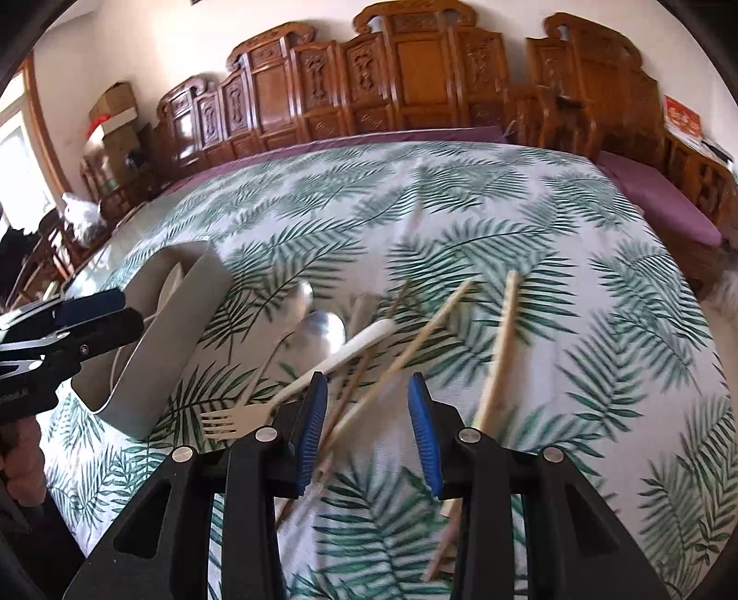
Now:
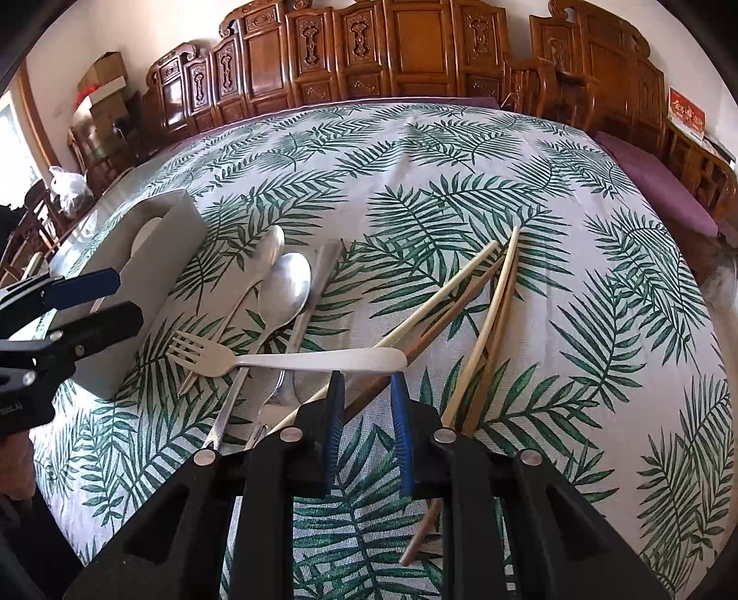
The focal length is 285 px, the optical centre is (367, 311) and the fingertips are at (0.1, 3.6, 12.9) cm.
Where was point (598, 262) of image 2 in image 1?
[602, 301]
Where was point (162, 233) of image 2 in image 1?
[189, 283]
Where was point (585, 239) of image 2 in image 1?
[590, 278]
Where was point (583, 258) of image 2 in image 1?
[588, 298]
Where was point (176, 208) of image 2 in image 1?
[202, 259]
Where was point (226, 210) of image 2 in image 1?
[249, 258]
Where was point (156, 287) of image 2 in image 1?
[185, 333]
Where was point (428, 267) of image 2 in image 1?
[445, 319]
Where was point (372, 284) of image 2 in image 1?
[396, 338]
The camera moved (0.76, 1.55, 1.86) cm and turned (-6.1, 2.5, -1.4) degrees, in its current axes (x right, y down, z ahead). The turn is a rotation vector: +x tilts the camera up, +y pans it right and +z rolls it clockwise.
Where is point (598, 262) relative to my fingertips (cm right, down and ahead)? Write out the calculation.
Same point in image 1: (602, 301)
Lens distortion: too large to triangulate
Estimated depth ~ 17.2 cm
Right of the camera ~ 18.8 cm
Down from the camera ~ -4.0 cm
Offset = (right, down, depth) - fingertips = (18.8, -4.0, 17.2) - (0.1, 3.6, 12.9) = (18.7, -7.6, 4.3) cm
Between the fingers? no
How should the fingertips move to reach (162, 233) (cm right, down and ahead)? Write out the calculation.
Same point in image 1: (189, 283)
Lens distortion: too large to triangulate
Estimated depth ~ 19.1 cm
Right of the camera ~ -17.6 cm
Down from the camera ~ -6.7 cm
Offset = (right, down, depth) - fingertips = (-17.6, -6.7, 19.1) - (0.1, 3.6, 12.9) = (-17.7, -10.3, 6.2) cm
Between the fingers? no
